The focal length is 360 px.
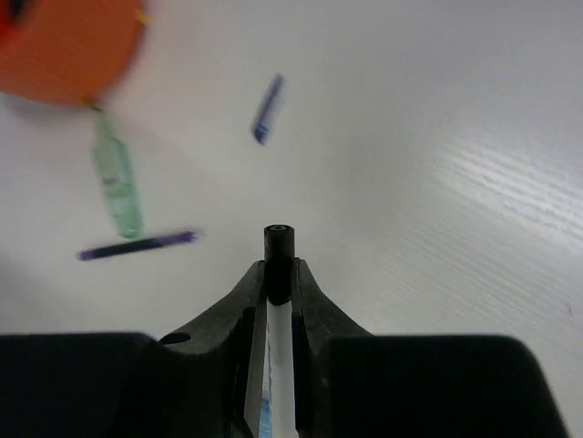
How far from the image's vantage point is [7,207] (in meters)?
0.322

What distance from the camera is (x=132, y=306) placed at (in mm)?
289

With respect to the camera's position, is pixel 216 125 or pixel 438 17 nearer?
pixel 438 17

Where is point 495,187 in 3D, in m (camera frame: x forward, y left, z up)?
(0.222, -0.126, 0.021)

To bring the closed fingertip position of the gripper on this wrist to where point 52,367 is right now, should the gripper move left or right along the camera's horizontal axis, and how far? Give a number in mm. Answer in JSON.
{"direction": "left", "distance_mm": 17}

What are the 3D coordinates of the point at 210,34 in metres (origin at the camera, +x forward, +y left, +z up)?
(0.270, 0.062, 0.141)

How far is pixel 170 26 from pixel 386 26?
16.4cm

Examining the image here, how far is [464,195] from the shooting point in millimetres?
227

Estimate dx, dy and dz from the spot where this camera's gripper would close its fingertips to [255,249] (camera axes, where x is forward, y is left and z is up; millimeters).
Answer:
(113, 22, -1)

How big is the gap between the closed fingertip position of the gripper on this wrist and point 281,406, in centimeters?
6.8

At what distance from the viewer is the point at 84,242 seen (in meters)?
0.301

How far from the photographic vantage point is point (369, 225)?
0.794ft

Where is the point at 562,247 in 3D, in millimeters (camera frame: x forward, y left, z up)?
(213, -161, -16)

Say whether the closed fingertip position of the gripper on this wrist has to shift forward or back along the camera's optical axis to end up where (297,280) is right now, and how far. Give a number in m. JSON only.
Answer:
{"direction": "back", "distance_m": 0.033}

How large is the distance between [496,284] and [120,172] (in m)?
0.286

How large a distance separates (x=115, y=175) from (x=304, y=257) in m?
0.169

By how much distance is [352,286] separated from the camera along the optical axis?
245mm

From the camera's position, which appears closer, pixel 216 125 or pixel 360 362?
pixel 360 362

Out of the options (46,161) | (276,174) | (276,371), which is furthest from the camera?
(46,161)

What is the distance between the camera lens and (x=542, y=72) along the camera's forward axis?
216 mm

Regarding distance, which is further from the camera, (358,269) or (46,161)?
(46,161)

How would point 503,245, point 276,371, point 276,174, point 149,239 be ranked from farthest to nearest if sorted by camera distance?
point 149,239
point 276,174
point 503,245
point 276,371

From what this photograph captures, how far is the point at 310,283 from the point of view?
0.114m

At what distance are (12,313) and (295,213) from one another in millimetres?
279

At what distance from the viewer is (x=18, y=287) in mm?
320

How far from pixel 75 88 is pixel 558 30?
1.097 feet

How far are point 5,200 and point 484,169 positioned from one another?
39.3cm
